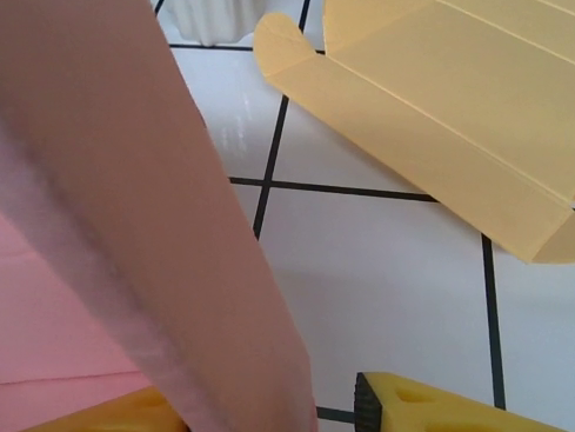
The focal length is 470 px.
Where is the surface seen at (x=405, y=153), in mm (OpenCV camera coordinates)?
(51, -27, 206)

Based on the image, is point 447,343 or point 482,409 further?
point 447,343

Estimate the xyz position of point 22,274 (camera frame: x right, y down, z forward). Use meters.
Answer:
(-0.062, 0.014, 0.106)

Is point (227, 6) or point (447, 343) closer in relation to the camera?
point (447, 343)

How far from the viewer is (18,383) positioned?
0.473 feet

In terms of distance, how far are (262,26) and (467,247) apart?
150mm

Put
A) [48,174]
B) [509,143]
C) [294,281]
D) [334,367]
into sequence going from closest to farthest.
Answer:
[48,174] < [334,367] < [294,281] < [509,143]

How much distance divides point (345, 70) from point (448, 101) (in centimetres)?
5.5

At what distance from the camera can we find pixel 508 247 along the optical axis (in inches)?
6.96

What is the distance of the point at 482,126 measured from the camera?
0.733 feet

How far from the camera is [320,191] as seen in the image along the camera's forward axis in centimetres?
22.0

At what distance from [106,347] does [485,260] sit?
0.151 m

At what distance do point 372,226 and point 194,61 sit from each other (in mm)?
152

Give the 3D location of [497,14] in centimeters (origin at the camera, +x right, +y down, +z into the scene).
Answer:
(12.7, -12.1, 28.6)

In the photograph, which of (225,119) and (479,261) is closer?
(479,261)

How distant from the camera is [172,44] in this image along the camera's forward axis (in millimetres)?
290

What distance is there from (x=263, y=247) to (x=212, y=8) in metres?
0.149

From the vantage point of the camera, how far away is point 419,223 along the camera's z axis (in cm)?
20.8

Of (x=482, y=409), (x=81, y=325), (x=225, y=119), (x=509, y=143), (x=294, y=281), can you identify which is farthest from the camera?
(x=225, y=119)

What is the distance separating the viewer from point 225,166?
23.2 cm

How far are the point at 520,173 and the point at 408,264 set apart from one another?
62 mm

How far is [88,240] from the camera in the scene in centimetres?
4.2

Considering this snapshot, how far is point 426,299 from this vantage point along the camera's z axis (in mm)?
187
